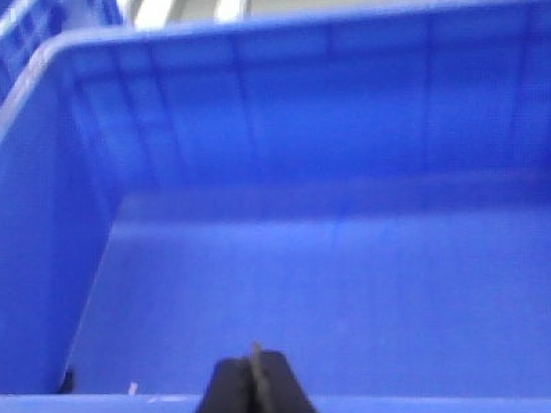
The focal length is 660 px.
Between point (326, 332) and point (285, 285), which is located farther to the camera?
point (285, 285)

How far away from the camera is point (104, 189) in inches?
22.08

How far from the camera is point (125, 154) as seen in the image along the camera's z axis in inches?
22.03

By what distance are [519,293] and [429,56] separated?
17.8 cm

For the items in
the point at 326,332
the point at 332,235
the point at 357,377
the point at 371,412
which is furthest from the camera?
the point at 332,235

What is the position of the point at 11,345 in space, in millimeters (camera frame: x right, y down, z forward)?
(-162, 85, 396)

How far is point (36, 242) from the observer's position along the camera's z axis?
1.431 feet

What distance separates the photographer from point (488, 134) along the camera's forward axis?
0.53 metres

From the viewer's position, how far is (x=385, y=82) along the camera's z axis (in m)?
0.50

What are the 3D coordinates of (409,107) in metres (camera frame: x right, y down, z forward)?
(0.103, -0.076, 0.515)

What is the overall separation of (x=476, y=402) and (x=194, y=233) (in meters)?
0.34

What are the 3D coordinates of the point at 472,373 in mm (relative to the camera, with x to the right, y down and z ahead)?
(125, 106, 424)

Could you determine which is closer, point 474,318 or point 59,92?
point 474,318

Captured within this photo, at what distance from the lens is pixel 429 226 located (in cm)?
52.5

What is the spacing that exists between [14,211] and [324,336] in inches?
8.81

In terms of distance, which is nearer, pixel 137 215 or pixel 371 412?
pixel 371 412

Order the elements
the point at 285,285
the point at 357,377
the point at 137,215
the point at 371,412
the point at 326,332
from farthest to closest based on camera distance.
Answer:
the point at 137,215 > the point at 285,285 > the point at 326,332 > the point at 357,377 > the point at 371,412

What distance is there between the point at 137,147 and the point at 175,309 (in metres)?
0.15

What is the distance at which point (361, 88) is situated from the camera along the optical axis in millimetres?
505

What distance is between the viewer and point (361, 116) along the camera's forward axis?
52.3 cm

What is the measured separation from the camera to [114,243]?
550 millimetres

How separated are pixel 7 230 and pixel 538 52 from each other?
379 mm

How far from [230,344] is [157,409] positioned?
214mm
